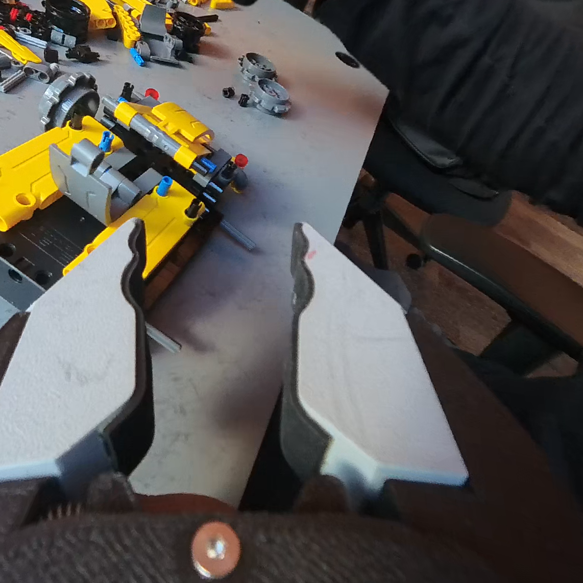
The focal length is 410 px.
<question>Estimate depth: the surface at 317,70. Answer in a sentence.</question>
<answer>The estimated depth of the surface at 317,70 from the camera is 44.5 cm.</answer>
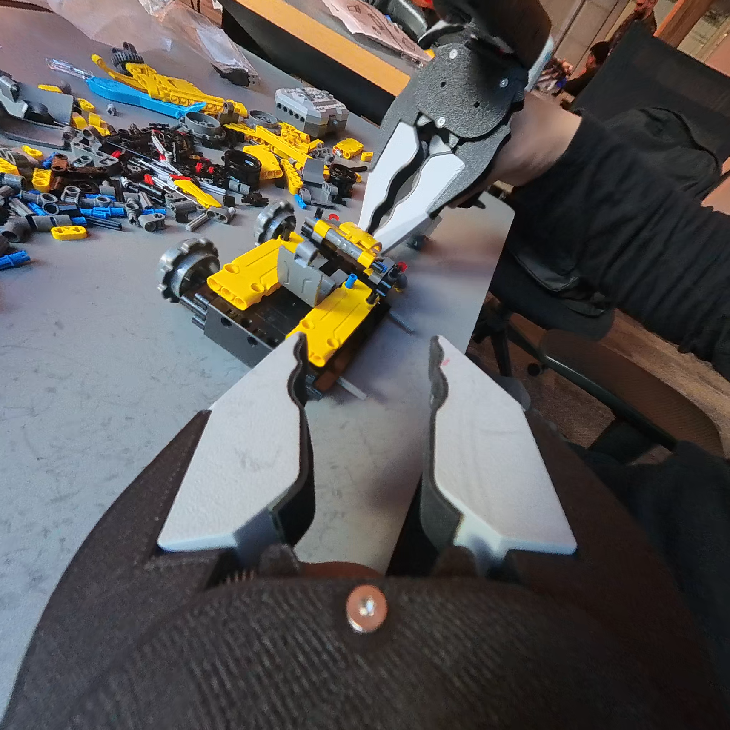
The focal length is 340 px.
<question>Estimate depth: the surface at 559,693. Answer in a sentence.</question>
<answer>The estimated depth of the surface at 559,693 from the camera is 4.1 cm.</answer>
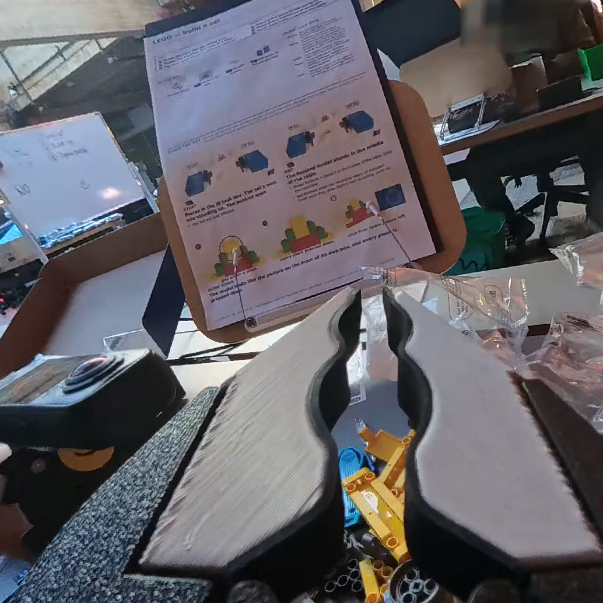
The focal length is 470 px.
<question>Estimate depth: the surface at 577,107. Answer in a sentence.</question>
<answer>The estimated depth of the surface at 577,107 from the camera is 130.9 cm.</answer>
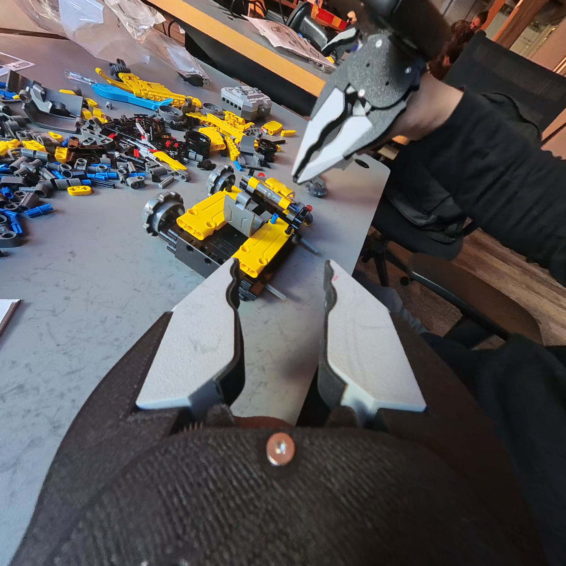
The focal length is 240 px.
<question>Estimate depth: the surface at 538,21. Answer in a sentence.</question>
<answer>The estimated depth of the surface at 538,21 from the camera is 407.6 cm.</answer>
